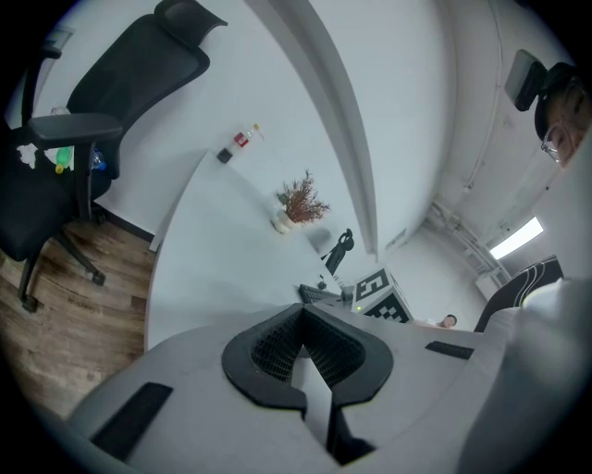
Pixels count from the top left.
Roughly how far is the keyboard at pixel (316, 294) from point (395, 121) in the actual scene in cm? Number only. 115.8
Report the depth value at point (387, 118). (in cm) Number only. 63.5
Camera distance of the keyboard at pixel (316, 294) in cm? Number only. 43.7
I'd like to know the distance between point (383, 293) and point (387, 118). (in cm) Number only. 105.9
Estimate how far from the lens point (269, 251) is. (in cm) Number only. 41.1
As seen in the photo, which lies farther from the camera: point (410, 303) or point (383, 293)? point (410, 303)
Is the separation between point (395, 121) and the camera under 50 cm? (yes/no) no
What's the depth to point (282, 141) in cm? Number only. 67.8
